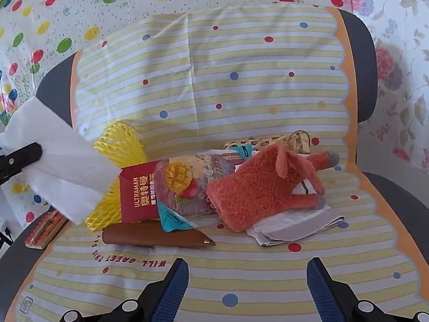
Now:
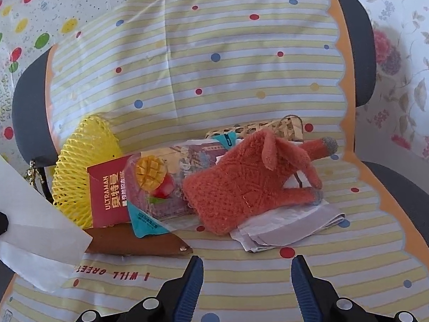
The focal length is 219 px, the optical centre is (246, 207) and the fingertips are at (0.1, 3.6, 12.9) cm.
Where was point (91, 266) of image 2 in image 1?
[121, 255]
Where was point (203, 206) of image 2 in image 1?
[225, 206]
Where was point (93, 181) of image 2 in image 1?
[123, 182]
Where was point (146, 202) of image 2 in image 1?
[174, 202]
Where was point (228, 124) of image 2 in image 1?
[244, 137]
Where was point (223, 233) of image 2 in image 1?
[240, 229]
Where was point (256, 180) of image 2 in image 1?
[269, 186]
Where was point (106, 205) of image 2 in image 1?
[136, 203]
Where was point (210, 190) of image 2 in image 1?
[231, 194]
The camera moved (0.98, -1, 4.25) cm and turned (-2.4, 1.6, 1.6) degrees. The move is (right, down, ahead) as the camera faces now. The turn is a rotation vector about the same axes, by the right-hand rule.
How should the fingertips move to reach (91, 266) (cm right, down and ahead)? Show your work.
In image 1: (121, 255)
Lens distortion: too large to triangulate
Estimated depth ≈ 19.2 cm
Right of the camera ≈ -17.2 cm
Down from the camera ≈ 6.5 cm
Offset = (right, down, depth) − fingertips = (-17.2, 6.5, 19.2) − (0.1, 3.6, 12.9) = (-17.3, 2.9, 6.3) cm
Is that point where the fingertips would close? no
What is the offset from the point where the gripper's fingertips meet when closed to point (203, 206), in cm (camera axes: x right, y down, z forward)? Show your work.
In image 1: (225, 206)
Lens distortion: small
With the camera's turn undone = (225, 206) rotated by (2.4, -1.6, -1.6) degrees = (219, 197)
Disparity in x = 219 − 203 = 16 px
Pixels from centre = 219 − 246 = -27 px
Depth = (focal length × move right − pixels from centre × move ahead) ÷ disparity = (219 × 0.98 − (-27) × 4.25) ÷ 16 = (214.62 − (-114.75)) ÷ 16 = 329.37 ÷ 16 = 20.6 cm
Right of the camera = (x − centre x) × depth ÷ focal length = (203 − 246) × 20.6 ÷ 219 = -4.0 cm
Down from the camera = (y − centre y) × depth ÷ focal length = (206 − 207) × 20.6 ÷ 219 = -0.1 cm
Offset = (right, down, depth) − fingertips = (-4.0, -0.1, 20.6) − (0.1, 3.6, 12.9) = (-4.1, -3.7, 7.7) cm
Is that point where the fingertips would close? no
